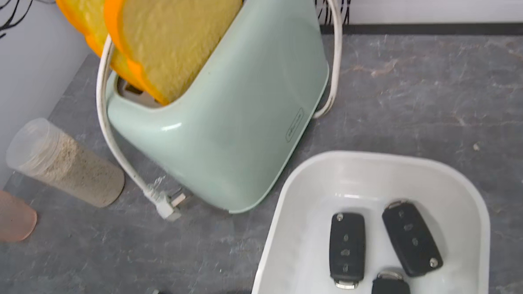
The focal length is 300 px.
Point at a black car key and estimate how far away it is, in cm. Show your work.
Position in the image: (412, 239)
Endpoints: (392, 245), (429, 230)
Apparent span = sqrt((429 - 392)^2 + (245 - 230)^2) = 40 px
Real span ≈ 3.5 cm
Distance = focal length * real span / apparent span = 300 * 3.5 / 40 = 26.2 cm
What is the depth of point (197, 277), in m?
0.349
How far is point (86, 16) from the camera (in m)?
0.222
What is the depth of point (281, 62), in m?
0.276
